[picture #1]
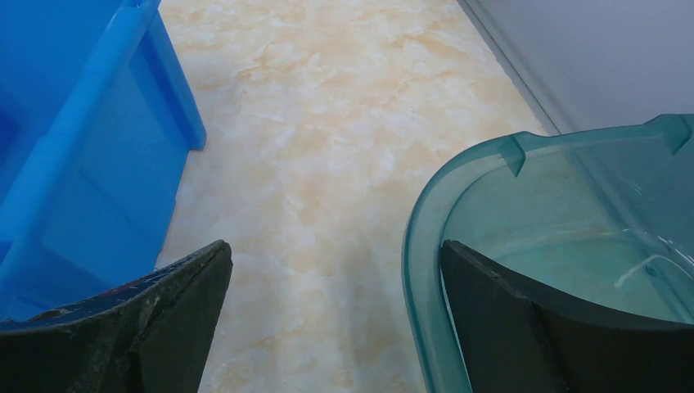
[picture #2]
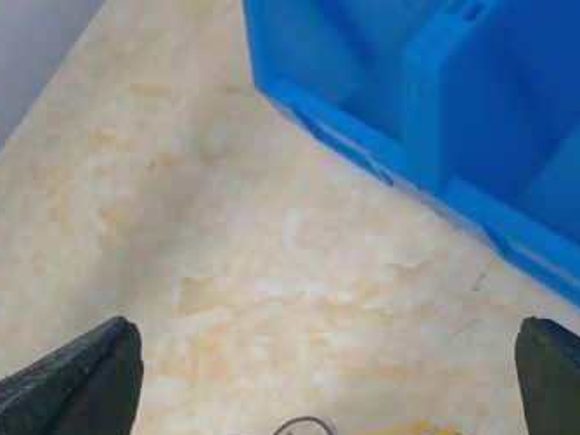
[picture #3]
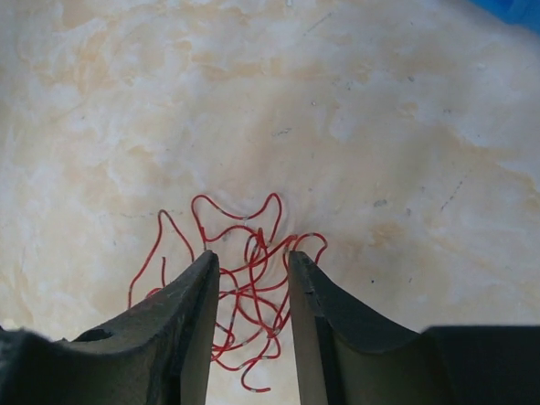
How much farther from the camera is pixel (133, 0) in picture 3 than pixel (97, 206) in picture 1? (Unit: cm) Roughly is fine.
10 cm
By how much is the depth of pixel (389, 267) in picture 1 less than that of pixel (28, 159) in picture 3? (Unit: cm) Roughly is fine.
7 cm
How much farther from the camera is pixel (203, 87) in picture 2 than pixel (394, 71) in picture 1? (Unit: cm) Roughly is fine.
27 cm
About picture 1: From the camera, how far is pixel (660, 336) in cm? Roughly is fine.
5 cm
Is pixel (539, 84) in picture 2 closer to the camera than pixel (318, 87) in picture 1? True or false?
false
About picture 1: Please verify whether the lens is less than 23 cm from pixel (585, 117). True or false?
false
